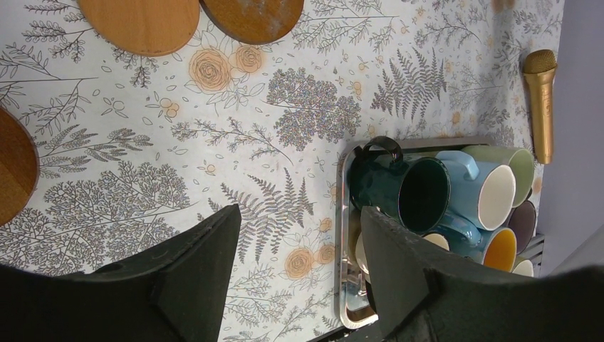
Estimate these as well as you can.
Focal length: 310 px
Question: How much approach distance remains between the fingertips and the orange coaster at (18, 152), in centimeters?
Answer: 6.9 centimeters forward.

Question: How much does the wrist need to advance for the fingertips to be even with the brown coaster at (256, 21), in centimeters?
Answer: 21.7 centimeters from the fingertips.

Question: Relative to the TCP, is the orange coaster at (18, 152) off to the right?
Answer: no

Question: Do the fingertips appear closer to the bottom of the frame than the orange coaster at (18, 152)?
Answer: Yes.

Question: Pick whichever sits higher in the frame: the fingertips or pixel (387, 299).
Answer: The fingertips are higher in the frame.

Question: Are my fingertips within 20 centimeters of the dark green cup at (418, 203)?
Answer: no

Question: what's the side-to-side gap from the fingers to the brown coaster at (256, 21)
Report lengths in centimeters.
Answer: I'd say 4.3 centimeters to the left.

